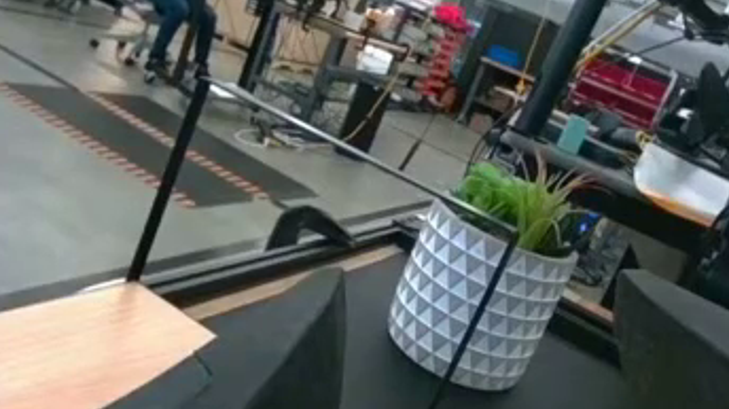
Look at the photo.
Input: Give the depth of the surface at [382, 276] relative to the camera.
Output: 0.65 m
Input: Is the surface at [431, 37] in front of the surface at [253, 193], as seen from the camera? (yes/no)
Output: No
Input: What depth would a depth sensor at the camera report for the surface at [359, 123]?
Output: 3.66 m
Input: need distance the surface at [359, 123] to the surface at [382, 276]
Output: 3.04 m
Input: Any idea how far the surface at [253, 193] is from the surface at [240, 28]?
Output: 1.96 m
